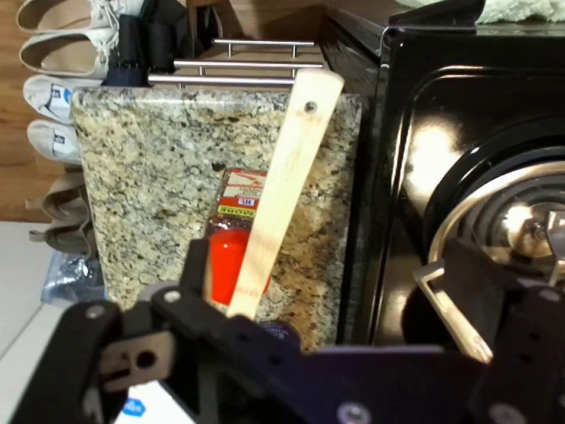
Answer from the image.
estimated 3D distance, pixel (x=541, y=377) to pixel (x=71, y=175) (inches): 34.8
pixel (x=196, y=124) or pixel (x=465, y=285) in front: pixel (x=465, y=285)
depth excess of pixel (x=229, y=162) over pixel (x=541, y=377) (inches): 13.6
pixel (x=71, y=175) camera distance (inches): 32.6
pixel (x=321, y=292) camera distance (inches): 19.4
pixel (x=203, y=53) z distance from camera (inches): 34.1
